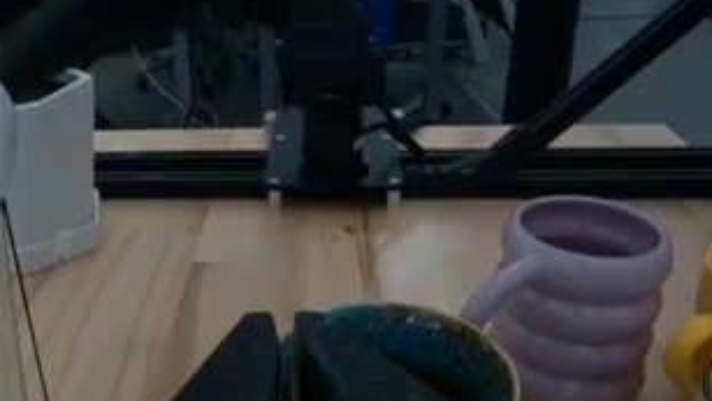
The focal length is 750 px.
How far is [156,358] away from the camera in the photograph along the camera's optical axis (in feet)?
1.573

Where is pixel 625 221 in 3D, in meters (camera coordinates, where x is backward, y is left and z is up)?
(-0.452, -0.147, -0.012)

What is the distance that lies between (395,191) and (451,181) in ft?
0.177

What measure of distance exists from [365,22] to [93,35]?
0.397 meters

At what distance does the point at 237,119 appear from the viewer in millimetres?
3109

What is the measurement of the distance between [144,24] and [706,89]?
11.266 feet

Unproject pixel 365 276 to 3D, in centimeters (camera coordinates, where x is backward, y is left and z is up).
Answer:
(-58.0, -0.4, -5.8)

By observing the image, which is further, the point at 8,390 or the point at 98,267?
the point at 98,267

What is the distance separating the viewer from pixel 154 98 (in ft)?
11.150

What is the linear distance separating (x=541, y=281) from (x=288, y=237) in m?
0.271

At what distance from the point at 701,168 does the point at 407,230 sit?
0.946ft

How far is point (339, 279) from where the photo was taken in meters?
0.578

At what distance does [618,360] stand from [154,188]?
43.8cm

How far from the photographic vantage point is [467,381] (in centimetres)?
33.5

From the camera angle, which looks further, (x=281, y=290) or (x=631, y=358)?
(x=281, y=290)

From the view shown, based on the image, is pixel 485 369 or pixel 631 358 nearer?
pixel 485 369

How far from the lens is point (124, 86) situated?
3494 millimetres

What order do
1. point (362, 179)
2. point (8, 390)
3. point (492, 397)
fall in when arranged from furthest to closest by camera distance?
point (362, 179), point (492, 397), point (8, 390)

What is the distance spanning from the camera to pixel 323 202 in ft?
2.279

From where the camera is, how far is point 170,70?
11.680 feet

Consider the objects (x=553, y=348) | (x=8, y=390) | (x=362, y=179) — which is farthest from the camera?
(x=362, y=179)

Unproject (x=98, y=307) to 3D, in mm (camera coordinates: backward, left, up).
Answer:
(-530, 190, -79)

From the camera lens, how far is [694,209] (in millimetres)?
698
